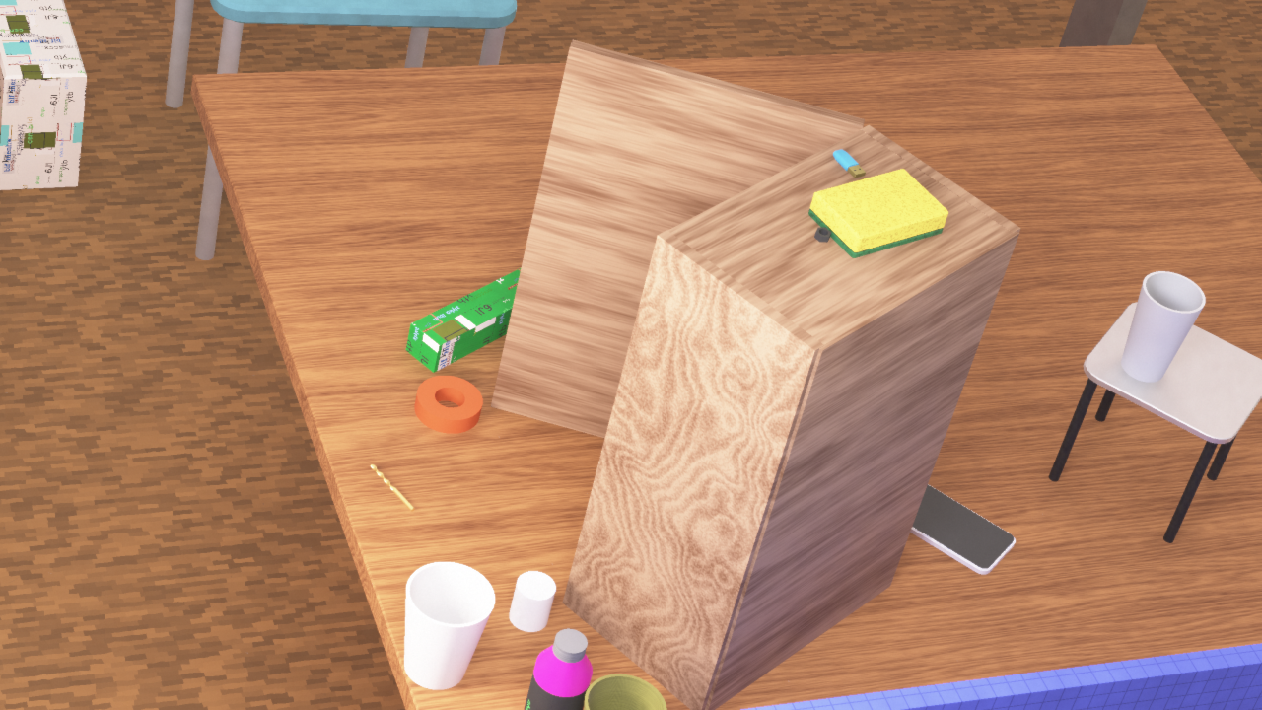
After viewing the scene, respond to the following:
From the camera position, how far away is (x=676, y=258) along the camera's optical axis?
2.383 metres

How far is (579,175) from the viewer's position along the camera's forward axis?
2.673 m

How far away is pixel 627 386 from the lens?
2.492m

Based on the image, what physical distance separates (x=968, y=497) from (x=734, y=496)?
0.544 meters

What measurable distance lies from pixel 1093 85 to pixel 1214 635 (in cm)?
100.0

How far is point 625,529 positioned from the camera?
2.573m

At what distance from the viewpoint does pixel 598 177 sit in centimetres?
267.1

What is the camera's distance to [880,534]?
2.684 metres

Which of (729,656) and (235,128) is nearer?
(729,656)

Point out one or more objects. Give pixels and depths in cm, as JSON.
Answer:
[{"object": "bottle", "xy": [561, 674], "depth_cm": 248.6}, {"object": "plug", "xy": [848, 163], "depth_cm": 251.6}]

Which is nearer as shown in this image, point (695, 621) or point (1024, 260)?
point (695, 621)

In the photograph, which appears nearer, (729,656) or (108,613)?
(729,656)

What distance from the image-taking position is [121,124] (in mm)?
4291

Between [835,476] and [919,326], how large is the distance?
0.164 metres

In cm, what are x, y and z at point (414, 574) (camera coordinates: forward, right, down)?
(253.3, -20.1, 20.3)

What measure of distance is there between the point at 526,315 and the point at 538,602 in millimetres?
328

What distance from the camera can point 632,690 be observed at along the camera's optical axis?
2517 millimetres

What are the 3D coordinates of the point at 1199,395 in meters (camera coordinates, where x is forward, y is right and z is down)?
(2.870, 0.597, 0.043)
